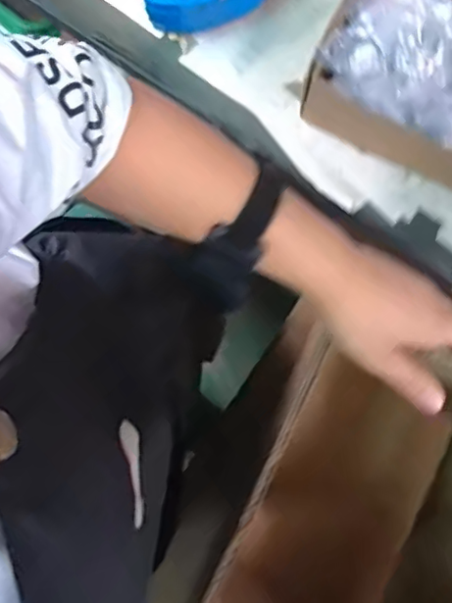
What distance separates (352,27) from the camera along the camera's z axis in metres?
0.47

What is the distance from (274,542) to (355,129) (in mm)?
432

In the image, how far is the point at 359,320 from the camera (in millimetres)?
377

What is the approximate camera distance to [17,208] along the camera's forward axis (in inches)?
9.20

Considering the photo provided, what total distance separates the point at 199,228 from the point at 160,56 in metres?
0.30

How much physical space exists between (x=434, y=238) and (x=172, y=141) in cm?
30.5

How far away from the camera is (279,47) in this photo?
55.8cm

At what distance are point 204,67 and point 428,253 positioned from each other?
0.974ft

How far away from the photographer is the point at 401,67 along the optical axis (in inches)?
17.48

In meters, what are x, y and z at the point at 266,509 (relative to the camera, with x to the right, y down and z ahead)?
(0.047, 0.204, 0.680)

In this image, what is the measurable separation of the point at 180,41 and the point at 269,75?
0.339 ft

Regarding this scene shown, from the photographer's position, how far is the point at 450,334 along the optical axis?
1.312 ft

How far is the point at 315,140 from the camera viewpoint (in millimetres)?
546

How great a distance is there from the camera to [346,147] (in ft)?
1.79

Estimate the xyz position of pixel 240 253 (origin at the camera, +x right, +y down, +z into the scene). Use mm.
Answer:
(10, -33, 354)

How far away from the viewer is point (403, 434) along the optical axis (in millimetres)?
624

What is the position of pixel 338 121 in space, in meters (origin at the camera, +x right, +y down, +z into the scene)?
(0.114, -0.183, 0.538)
